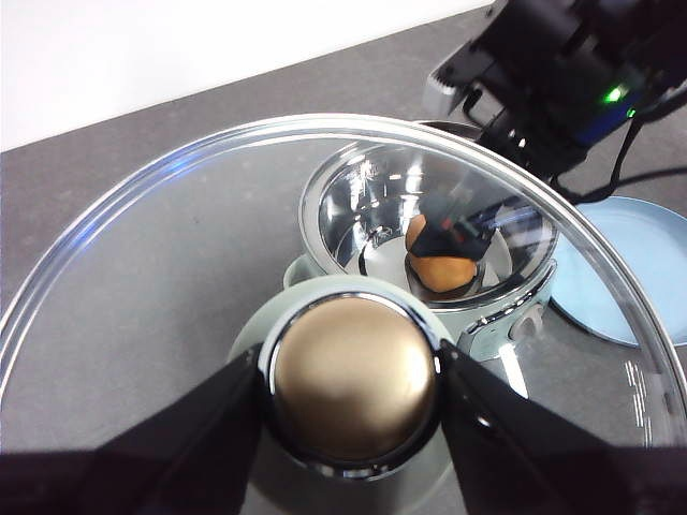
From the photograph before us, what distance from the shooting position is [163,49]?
763 millimetres

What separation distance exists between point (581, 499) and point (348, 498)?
66mm

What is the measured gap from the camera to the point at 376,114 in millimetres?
761

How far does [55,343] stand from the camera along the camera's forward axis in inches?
21.34

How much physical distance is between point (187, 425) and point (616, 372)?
1.619 ft

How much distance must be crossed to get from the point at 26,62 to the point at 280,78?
373mm

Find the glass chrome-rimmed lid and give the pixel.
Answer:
(162, 269)

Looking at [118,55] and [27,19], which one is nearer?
[27,19]

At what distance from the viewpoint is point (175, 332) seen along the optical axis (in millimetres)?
540

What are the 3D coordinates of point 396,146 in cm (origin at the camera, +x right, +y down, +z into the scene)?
(1.9, -4.7, 20.4)

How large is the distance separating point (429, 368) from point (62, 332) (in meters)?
0.561

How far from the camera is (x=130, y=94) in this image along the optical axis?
2.598 feet

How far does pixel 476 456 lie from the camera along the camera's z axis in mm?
97

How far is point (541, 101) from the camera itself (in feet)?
0.941

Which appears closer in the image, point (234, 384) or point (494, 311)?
point (234, 384)

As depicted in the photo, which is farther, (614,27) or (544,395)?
(544,395)

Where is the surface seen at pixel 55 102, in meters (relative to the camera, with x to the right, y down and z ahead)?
(-0.453, -0.238, 0.748)

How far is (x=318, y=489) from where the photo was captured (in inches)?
4.54
